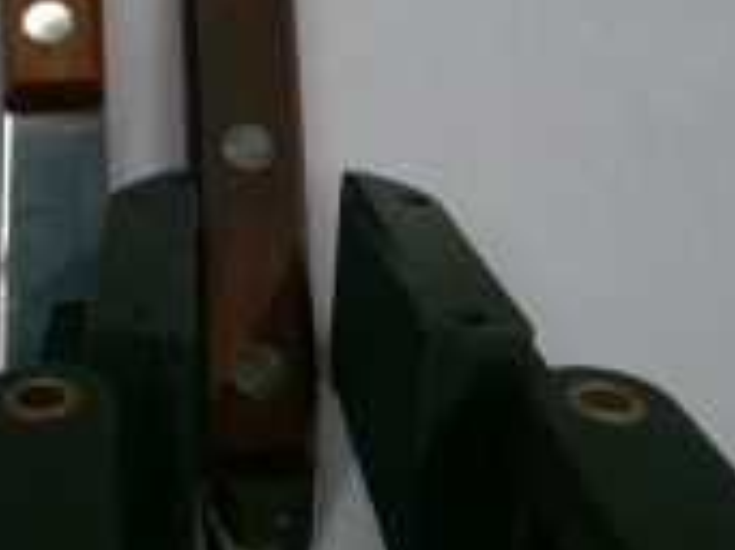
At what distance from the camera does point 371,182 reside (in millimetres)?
94

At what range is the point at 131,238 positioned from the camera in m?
0.083

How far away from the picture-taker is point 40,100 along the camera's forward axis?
0.360 ft

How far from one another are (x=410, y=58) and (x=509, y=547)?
2.84 inches

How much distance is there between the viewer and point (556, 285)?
0.121 metres

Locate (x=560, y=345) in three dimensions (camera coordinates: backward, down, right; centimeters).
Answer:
(-11.8, 0.8, 2.2)

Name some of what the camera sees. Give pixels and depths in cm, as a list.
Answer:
- shorter-looking knife [242, 109]: 9.7 cm

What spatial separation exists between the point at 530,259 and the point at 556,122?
0.067 feet

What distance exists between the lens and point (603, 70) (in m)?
0.134

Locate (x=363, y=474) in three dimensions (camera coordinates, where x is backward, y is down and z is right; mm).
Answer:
(-88, 18, -1)

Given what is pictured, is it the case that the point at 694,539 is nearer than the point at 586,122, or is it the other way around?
the point at 694,539

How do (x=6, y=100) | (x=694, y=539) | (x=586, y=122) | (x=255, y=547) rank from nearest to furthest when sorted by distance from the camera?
(x=694, y=539) → (x=255, y=547) → (x=6, y=100) → (x=586, y=122)

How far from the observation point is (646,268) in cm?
12.4

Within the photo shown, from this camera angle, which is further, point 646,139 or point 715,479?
point 646,139

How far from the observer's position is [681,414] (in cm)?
7.4

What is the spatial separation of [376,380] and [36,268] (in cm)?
4.6

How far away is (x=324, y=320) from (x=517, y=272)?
32 mm

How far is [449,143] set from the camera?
0.411 feet
